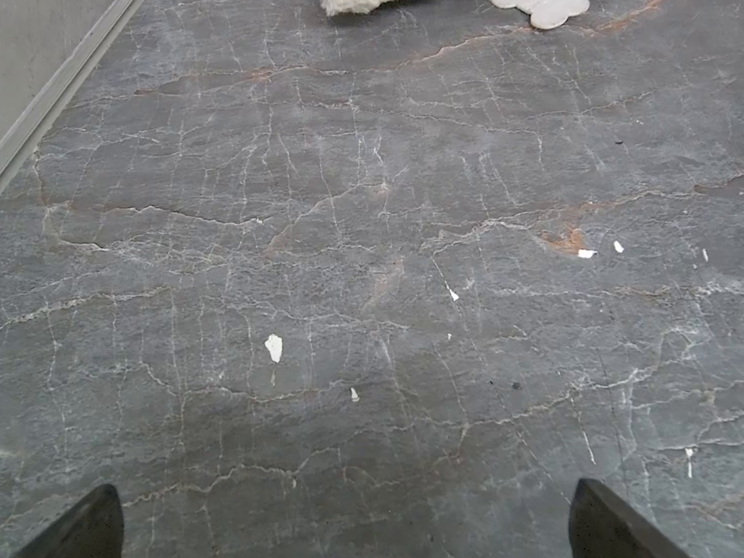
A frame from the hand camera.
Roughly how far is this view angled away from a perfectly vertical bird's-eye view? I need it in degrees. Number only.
33

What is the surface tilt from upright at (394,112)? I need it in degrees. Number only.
90

